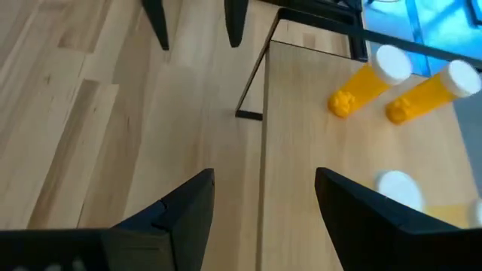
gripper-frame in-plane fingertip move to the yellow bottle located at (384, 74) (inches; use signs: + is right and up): (3.0, 1.5)
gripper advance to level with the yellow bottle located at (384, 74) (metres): 0.061
